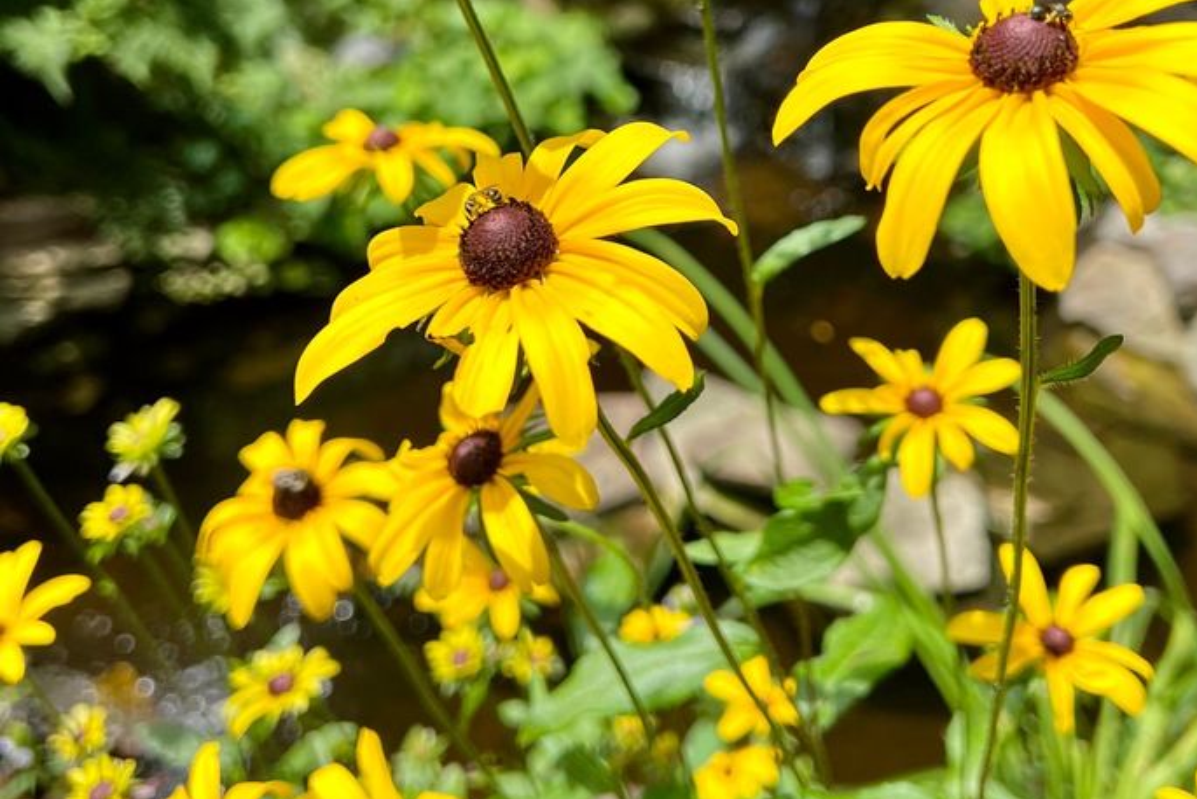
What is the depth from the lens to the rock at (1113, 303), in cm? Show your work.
Edges: (1060, 294), (1183, 347)
Actual size parallel to the image plane ≈ 9.1 cm
Apparent size = √((1183 - 1060)² + (347 - 294)²) = 134 px
Focal length ≈ 1950 px
Depth = focal length · actual size / apparent size = 1950 · 9.1 / 134 = 132.4 cm
